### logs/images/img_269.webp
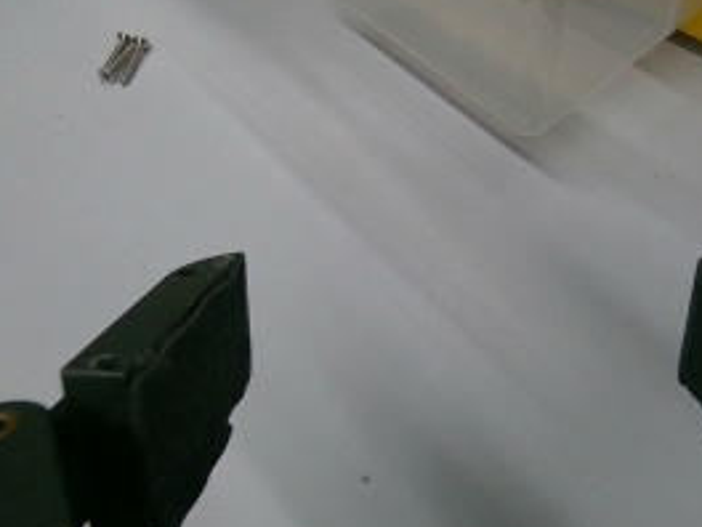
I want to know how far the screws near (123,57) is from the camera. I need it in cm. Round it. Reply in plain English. The camera is 25 cm from the screws near (123,57).
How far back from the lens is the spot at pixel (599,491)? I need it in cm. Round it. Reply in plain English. 14 cm.
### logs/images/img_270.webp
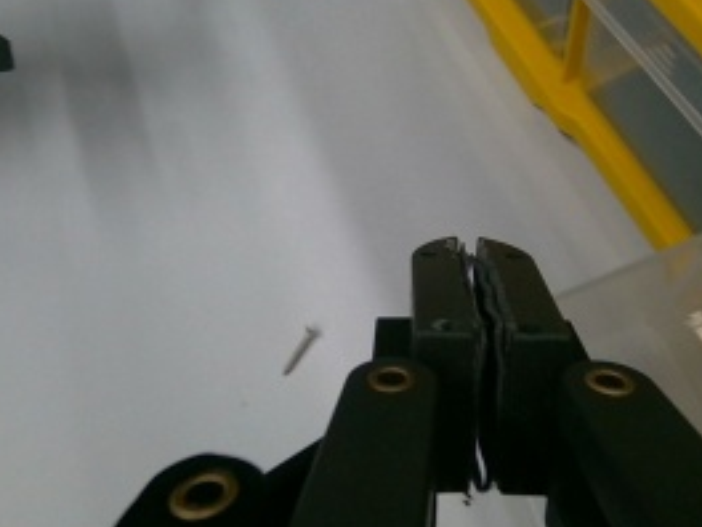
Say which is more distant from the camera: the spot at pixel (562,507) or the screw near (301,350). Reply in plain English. the screw near (301,350)
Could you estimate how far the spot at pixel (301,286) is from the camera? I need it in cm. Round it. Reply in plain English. I'd say 29 cm.
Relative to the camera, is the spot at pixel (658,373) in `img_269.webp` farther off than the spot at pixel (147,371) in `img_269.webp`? Yes
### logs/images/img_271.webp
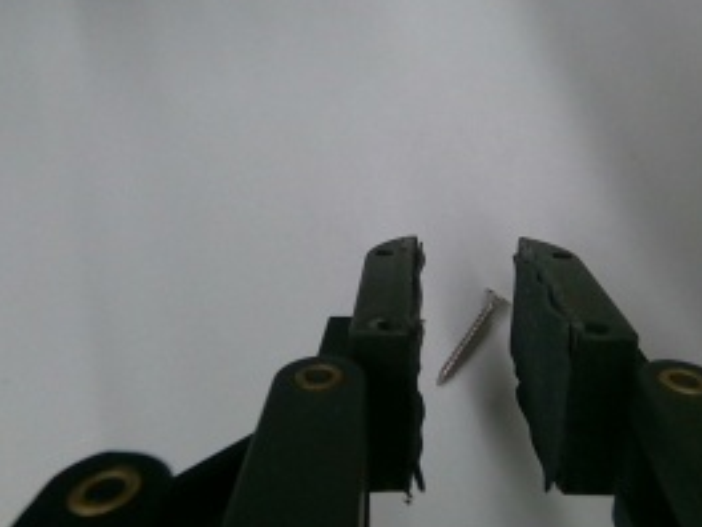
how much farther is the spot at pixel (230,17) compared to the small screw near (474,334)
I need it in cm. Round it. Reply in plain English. The gap is 5 cm.
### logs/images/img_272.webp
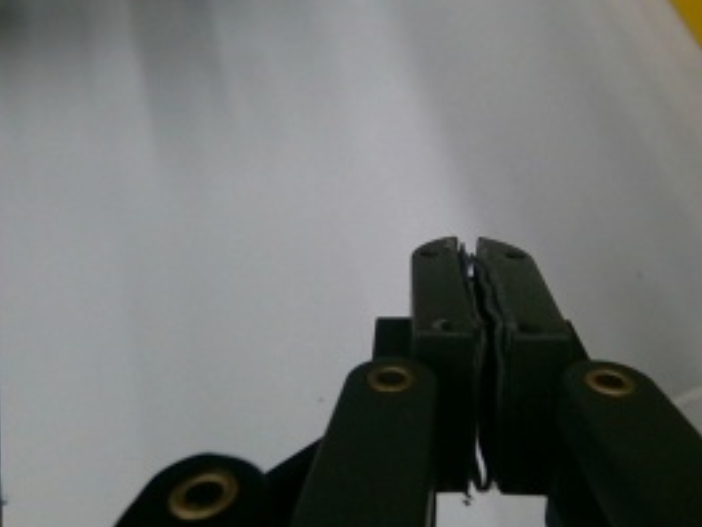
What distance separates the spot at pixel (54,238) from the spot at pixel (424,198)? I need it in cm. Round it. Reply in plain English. That's roughly 17 cm.
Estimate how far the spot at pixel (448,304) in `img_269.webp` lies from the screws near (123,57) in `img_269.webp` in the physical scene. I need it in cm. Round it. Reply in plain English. Around 18 cm, point to point.
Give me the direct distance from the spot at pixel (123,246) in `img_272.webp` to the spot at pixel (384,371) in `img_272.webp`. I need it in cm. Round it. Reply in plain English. ~22 cm
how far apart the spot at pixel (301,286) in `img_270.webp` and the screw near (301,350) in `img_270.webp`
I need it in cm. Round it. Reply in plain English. My estimate is 3 cm.
